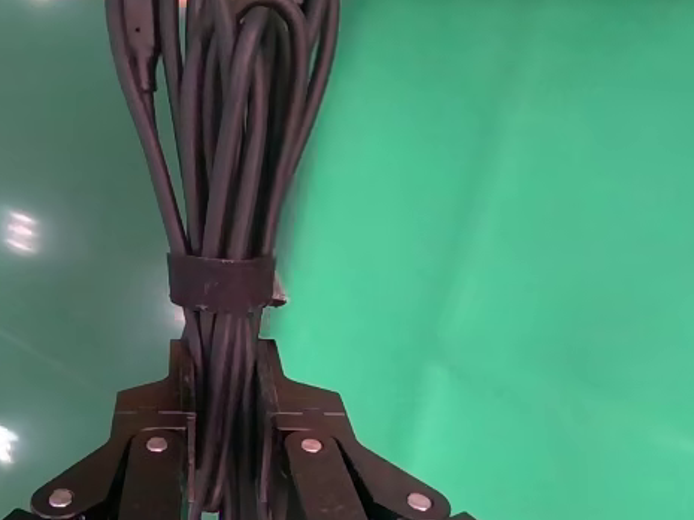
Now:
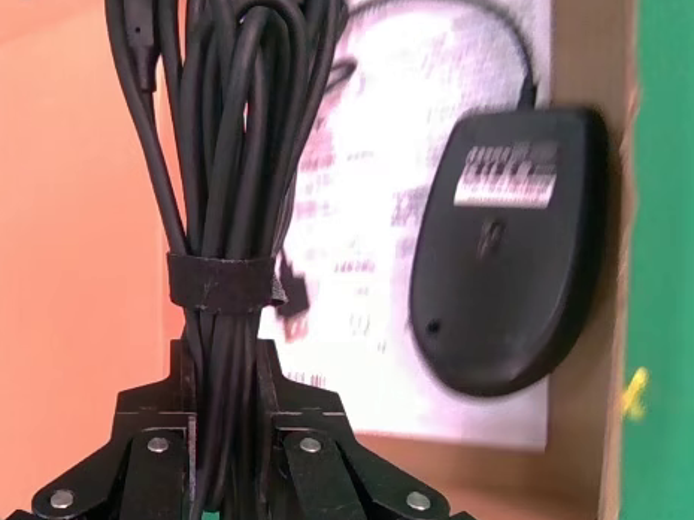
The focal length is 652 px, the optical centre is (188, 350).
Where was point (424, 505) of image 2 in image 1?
on the gripper
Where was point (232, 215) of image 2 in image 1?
moved
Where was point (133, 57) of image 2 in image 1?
moved
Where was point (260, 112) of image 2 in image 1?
moved
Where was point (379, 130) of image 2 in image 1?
out of view
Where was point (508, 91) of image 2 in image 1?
out of view
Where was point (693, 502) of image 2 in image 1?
out of view
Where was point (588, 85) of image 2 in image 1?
out of view
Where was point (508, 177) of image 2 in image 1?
out of view
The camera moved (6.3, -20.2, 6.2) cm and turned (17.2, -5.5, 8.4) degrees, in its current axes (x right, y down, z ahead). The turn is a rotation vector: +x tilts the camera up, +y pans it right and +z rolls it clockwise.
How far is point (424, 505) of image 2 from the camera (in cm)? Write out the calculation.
Match in image 1: it moves with the camera, so can't triangulate
Depth by eye ≈ 10.8 cm
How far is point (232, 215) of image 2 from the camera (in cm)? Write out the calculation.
Match in image 1: it moved, so can't triangulate
Depth by eye ≈ 13.5 cm
